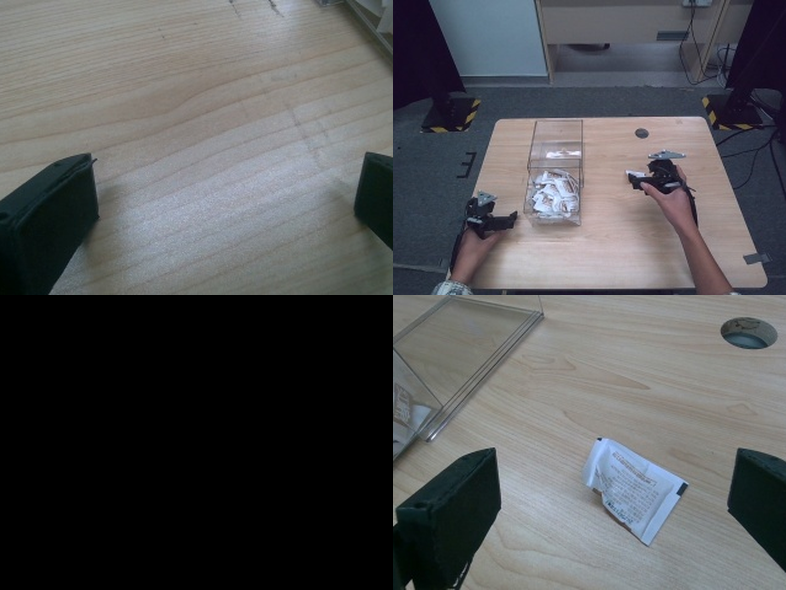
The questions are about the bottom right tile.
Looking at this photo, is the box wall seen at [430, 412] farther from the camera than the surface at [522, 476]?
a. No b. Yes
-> b
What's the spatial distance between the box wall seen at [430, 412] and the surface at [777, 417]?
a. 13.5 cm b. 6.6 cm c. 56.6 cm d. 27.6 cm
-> d
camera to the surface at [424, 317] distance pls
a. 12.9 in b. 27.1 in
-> a
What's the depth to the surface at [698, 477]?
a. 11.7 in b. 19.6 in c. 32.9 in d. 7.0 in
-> d
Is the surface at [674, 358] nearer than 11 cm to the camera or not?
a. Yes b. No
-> b
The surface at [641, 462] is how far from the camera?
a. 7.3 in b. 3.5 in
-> a
